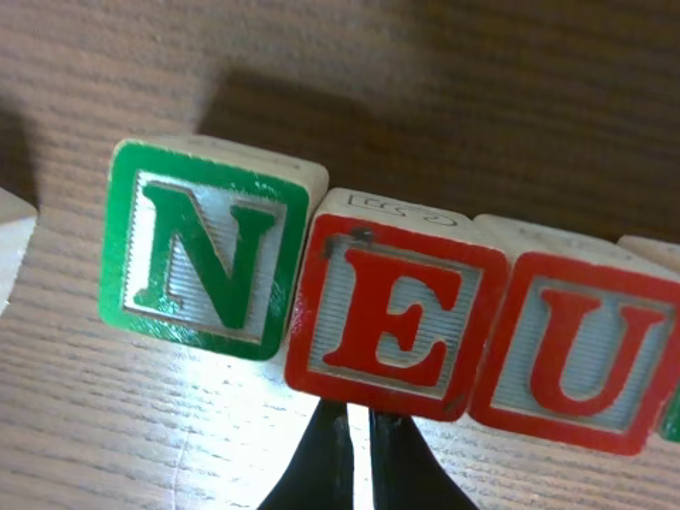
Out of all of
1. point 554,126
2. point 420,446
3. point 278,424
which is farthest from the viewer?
point 278,424

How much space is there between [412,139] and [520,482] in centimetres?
8.7

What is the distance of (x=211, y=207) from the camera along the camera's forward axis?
65 mm

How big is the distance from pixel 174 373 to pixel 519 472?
0.285ft

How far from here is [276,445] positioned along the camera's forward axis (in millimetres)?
113

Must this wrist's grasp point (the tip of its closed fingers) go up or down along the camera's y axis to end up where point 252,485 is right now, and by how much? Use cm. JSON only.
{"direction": "down", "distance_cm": 2.4}

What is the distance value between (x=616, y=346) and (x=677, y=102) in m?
0.054

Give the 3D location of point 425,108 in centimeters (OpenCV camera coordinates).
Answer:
(1.7, -2.9, 9.1)

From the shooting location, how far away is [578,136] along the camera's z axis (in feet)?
0.298

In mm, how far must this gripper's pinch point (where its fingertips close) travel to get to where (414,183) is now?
51

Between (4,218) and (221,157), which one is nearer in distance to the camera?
(221,157)

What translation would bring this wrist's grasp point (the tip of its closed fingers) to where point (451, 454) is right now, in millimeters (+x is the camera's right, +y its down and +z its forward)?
(26, 14, 16)

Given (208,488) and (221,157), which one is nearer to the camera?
(221,157)

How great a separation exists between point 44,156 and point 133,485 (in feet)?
0.275

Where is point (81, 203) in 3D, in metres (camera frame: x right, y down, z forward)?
(-0.057, -0.011, 0.101)

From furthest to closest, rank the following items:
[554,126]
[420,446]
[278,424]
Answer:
[278,424], [554,126], [420,446]

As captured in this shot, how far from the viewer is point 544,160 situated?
0.092 metres

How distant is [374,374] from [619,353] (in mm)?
37

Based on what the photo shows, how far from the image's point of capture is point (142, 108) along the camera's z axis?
0.095m

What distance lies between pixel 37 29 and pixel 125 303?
0.065 m

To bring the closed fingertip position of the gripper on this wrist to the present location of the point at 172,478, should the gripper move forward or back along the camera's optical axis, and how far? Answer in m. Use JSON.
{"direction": "forward", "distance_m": 0.023}

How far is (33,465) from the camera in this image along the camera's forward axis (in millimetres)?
120

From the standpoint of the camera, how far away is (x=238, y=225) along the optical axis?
0.065 metres

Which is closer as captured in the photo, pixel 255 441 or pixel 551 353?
pixel 551 353

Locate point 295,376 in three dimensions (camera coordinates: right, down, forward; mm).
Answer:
(-7, 18, 70)

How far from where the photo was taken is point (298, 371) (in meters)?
0.070

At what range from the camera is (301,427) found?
0.111 meters
